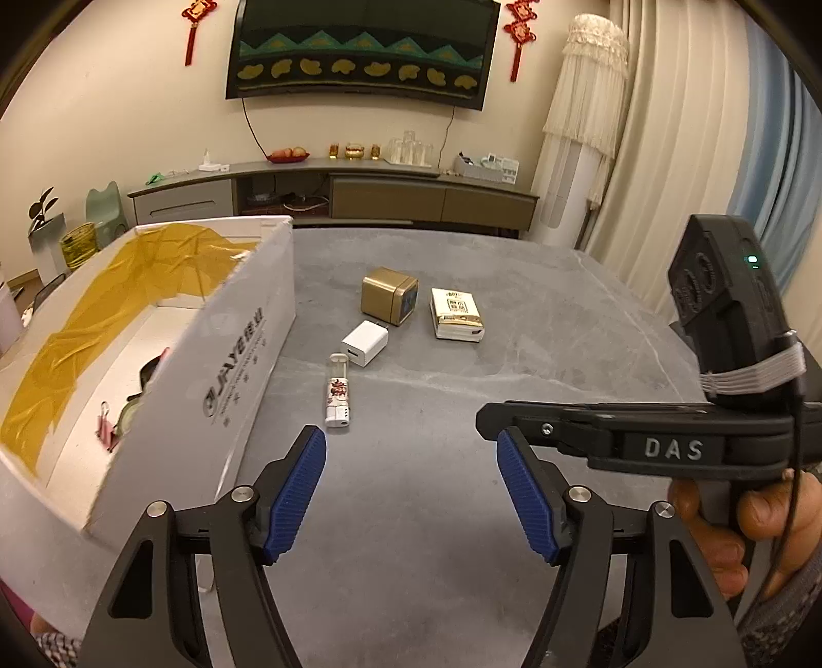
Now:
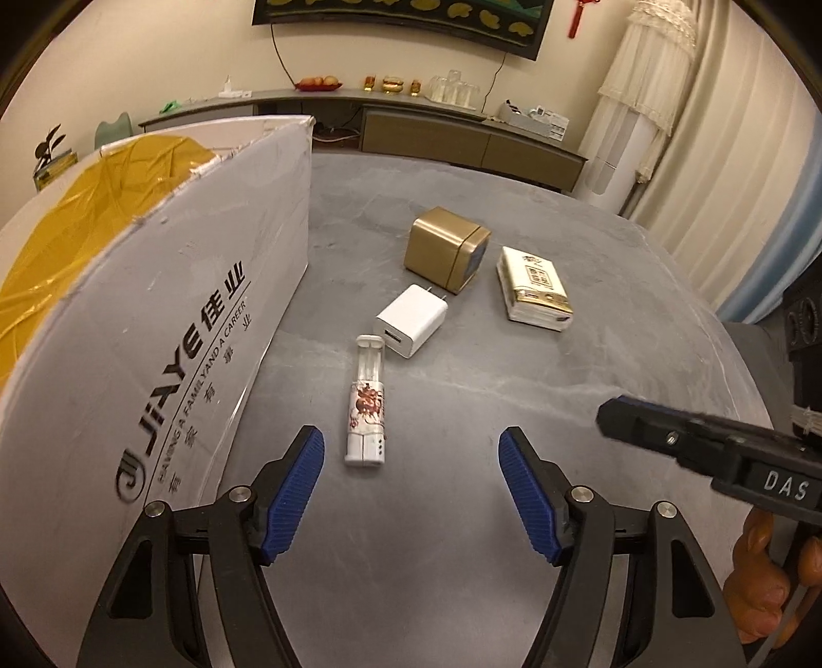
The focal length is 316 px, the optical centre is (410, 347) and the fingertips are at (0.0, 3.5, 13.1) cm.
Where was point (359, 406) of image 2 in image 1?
[332, 391]
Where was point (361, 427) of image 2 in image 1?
[334, 402]
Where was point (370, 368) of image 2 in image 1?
[339, 373]
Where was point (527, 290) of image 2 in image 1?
[446, 315]
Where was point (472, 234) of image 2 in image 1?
[403, 282]
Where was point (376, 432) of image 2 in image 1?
[343, 404]
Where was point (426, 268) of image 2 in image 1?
[375, 311]
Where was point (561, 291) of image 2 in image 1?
[475, 312]
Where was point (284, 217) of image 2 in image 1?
[281, 282]
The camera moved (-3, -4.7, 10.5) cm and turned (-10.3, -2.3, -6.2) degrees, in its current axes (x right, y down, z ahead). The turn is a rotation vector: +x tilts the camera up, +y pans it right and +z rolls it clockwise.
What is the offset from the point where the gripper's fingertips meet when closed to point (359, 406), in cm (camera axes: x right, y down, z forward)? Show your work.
Same point in image 1: (332, 391)
Lens distortion: small
With the camera's turn undone = (332, 391) rotated by (10.3, 2.3, 6.2) degrees = (345, 326)
Parallax in y = 326 - 406 = -80 px
Pixels from centre = 326 - 347 = -21 px
Depth = (focal length · move down - pixels from centre · move ahead) / parallax = (316 · (-4.7) - (-21) · 10.5) / (-80) = (-1485.2 - (-220.5)) / (-80) = -1264.7 / (-80) = 15.8 cm
Right of the camera = (x - centre x) · depth / focal length = (359 - 410) · 15.8 / 316 = -2.6 cm
Down from the camera = (y - centre y) · depth / focal length = (406 - 347) · 15.8 / 316 = 3.0 cm
From the fingertips = (right, down, depth) - fingertips = (-2.6, 3.0, 15.8) - (0.0, 3.5, 13.1) = (-2.6, -0.5, 2.7) cm
Would closing now pinch that exact spot? no
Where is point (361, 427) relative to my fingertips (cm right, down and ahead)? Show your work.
Same point in image 1: (334, 402)
Lens distortion: small
With the camera's turn undone = (334, 402) rotated by (10.3, 2.3, 6.2) degrees = (346, 337)
Parallax in y = 337 - 427 = -90 px
Pixels from centre = 337 - 347 = -10 px
Depth = (focal length · move down - pixels from centre · move ahead) / parallax = (316 · (-4.7) - (-10) · 10.5) / (-90) = (-1485.2 - (-105)) / (-90) = -1380.2 / (-90) = 15.3 cm
Right of the camera = (x - centre x) · depth / focal length = (361 - 410) · 15.3 / 316 = -2.4 cm
Down from the camera = (y - centre y) · depth / focal length = (427 - 347) · 15.3 / 316 = 3.9 cm
From the fingertips = (right, down, depth) - fingertips = (-2.4, 3.9, 15.3) - (0.0, 3.5, 13.1) = (-2.4, 0.4, 2.2) cm
Would closing now pinch that exact spot? no
